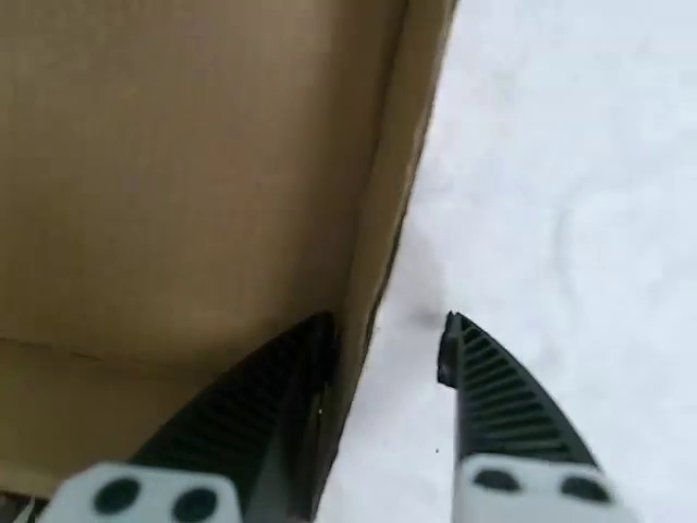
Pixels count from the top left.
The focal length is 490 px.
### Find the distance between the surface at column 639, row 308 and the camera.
Approx. 12.6 cm.

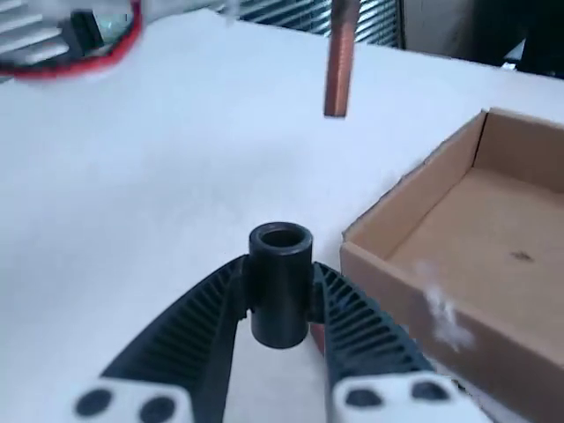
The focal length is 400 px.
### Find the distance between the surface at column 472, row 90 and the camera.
Approx. 35.8 cm.

